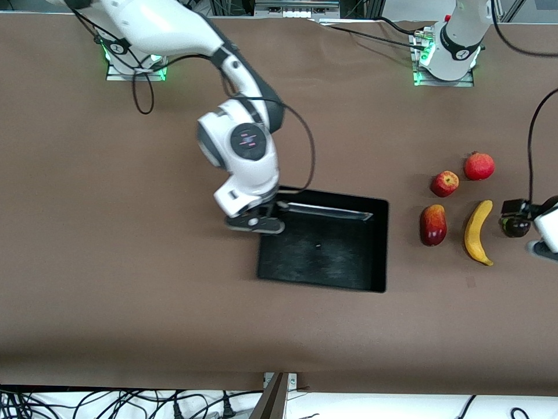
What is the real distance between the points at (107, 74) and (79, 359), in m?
0.89
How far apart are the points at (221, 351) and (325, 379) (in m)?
0.28
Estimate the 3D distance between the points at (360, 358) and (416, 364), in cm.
14.4
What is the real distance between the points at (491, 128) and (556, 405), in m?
0.79
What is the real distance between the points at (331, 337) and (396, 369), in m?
0.18
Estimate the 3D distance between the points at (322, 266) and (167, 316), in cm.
43.9
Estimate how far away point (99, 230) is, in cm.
109.3
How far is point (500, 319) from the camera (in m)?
1.01
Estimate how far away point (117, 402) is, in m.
0.93
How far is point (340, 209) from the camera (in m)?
1.07
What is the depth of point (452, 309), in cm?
102.1
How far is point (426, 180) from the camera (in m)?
1.14
